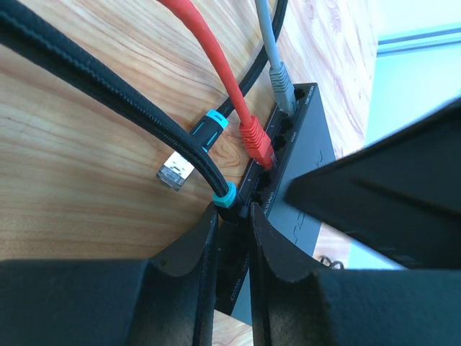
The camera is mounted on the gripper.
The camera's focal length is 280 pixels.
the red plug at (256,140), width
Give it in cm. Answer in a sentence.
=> A gripper closing on the red plug at (256,140) needs an opening of about 1.5 cm.
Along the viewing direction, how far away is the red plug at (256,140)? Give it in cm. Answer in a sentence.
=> In this image, the depth of the red plug at (256,140) is roughly 15.5 cm.
